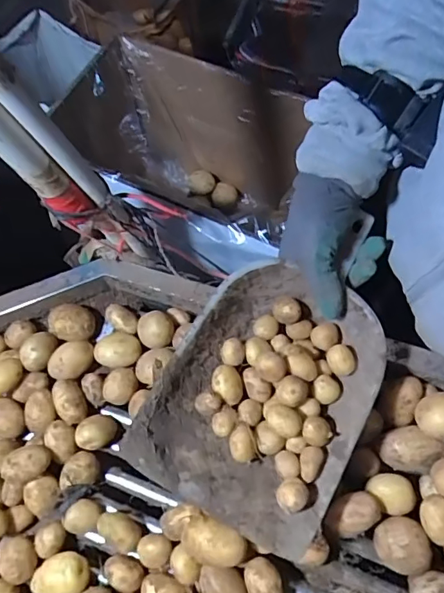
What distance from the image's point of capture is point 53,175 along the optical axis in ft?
1.45

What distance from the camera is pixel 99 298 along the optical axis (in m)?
0.63

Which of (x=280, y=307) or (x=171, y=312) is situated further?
(x=171, y=312)

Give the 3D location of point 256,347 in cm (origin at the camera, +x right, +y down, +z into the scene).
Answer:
(3.5, 5.1, 49.0)

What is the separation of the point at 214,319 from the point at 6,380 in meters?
0.27

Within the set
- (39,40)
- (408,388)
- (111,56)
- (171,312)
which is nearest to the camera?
(408,388)

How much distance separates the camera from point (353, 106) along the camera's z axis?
41.1 cm

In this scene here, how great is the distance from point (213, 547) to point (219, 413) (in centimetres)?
12.6

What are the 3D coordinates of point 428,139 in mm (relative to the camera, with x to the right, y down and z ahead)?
(176, -134, 415)

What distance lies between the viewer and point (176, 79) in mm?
756

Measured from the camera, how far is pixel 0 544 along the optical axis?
53.3 cm

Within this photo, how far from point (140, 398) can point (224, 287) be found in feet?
0.58

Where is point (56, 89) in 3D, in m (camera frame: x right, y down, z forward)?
(-0.397, -0.494, 1.157)

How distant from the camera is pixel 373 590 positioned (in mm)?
487

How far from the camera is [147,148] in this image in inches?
34.06

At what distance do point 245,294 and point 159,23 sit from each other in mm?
729

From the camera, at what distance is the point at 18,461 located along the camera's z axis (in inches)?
20.40

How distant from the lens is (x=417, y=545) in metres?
0.46

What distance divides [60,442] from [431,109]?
1.637 feet

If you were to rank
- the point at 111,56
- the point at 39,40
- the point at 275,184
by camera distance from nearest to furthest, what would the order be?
1. the point at 111,56
2. the point at 275,184
3. the point at 39,40

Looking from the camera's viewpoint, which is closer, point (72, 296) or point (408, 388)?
point (408, 388)

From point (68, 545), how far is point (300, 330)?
1.093ft

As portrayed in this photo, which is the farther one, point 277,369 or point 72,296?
point 72,296
